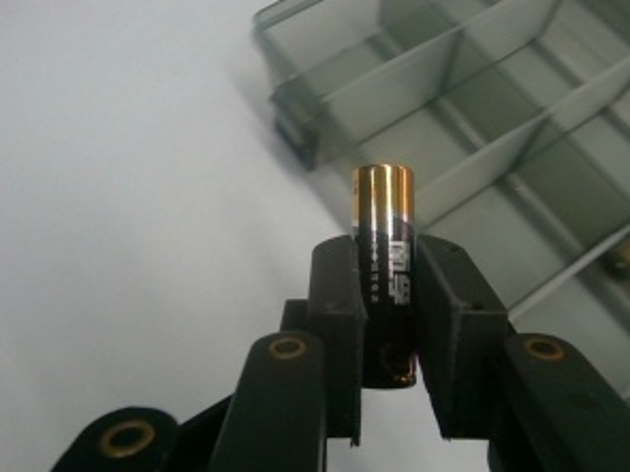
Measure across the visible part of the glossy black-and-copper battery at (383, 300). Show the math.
Real size ≈ 4.5 cm
Opposite edges: (382, 165), (385, 387)
Apparent size = sqrt((385 - 382)^2 + (387 - 165)^2) = 222 px
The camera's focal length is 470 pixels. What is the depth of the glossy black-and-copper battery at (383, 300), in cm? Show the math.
Distance = focal length * real size / apparent size = 470 * 4.5 / 222 = 9.5 cm
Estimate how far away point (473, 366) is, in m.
0.07
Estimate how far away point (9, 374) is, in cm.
17.4
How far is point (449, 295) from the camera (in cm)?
7.7
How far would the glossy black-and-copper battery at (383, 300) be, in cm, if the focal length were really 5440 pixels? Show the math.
Distance = focal length * real size / apparent size = 5440 * 4.5 / 222 = 110.3 cm
